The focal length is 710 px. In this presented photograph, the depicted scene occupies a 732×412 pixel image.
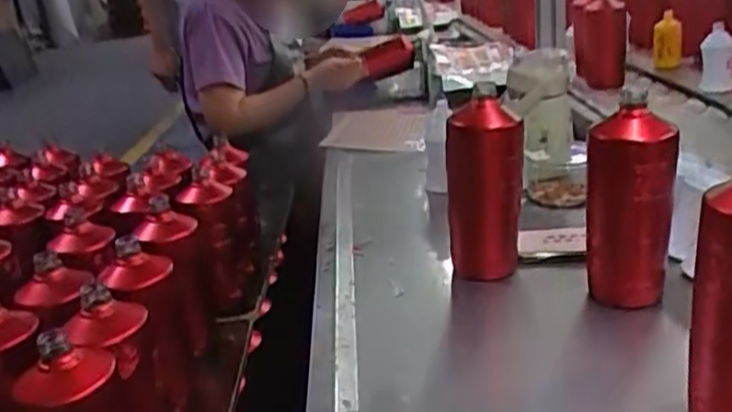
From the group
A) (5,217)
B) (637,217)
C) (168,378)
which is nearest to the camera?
(637,217)

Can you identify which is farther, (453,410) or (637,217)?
(453,410)

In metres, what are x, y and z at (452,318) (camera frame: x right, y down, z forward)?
(0.101, 0.131, 0.832)

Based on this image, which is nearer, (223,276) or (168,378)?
(168,378)

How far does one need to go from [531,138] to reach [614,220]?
54.3 centimetres

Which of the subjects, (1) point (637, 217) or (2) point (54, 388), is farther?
(1) point (637, 217)

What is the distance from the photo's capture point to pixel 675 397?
572 mm

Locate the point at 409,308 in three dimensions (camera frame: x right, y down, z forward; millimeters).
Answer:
(49, 116, 806)

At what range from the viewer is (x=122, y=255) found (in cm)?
75.6

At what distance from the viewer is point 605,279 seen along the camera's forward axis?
0.754 m

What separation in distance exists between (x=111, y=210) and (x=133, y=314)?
1.185 ft

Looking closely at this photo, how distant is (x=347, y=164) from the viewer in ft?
4.271

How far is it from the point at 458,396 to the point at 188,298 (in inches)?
14.15

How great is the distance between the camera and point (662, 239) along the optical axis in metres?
0.736

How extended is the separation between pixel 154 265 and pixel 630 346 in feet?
1.582

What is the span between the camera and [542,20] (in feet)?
4.274

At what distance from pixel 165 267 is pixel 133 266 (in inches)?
1.30

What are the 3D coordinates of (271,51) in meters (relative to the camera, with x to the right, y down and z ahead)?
(-0.195, -0.320, 1.477)

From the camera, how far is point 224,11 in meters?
1.339

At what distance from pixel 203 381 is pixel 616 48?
1.381 meters

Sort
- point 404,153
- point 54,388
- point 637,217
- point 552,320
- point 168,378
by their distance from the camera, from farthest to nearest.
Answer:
point 404,153 > point 552,320 > point 168,378 > point 637,217 > point 54,388

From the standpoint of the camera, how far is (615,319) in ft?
2.328

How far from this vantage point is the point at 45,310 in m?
0.716
